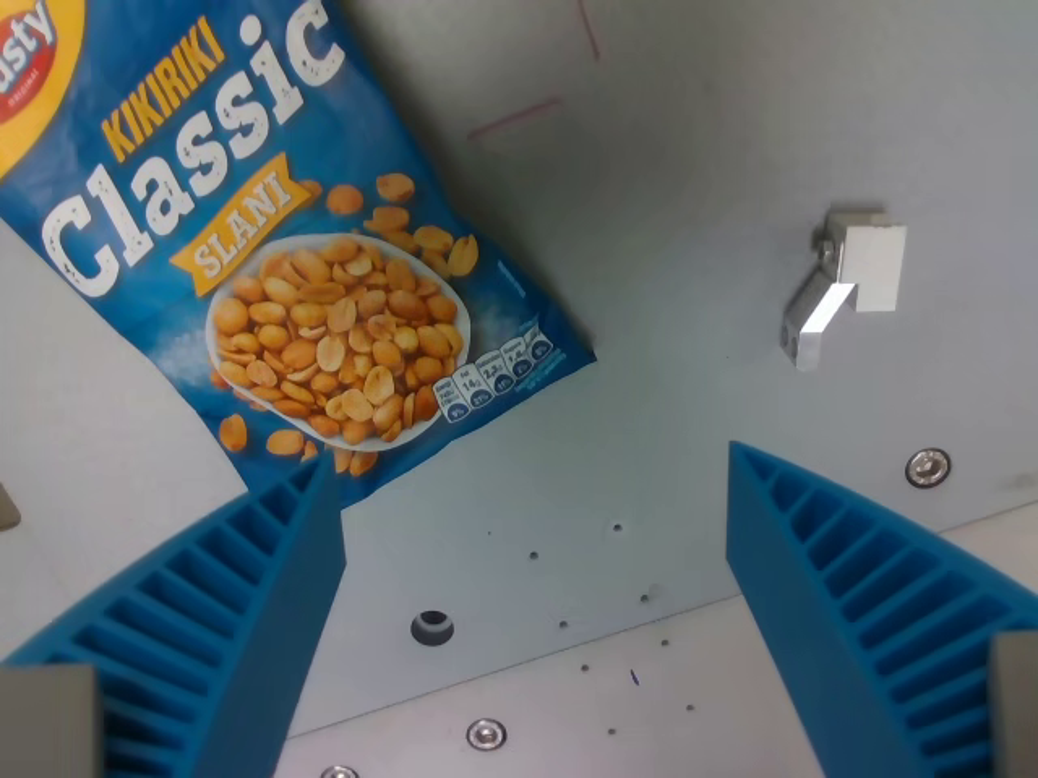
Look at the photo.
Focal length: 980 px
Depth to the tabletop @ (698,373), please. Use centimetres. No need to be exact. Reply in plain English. The tabletop @ (698,373) sits 37 cm from the camera.
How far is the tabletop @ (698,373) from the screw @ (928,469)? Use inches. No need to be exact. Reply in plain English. The direct distance between the tabletop @ (698,373) and the screw @ (928,469) works out to 4 in.
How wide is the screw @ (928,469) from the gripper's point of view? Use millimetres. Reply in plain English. The screw @ (928,469) measures 18 mm across.
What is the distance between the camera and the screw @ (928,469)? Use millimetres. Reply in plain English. From the lens, the screw @ (928,469) is about 390 mm away.
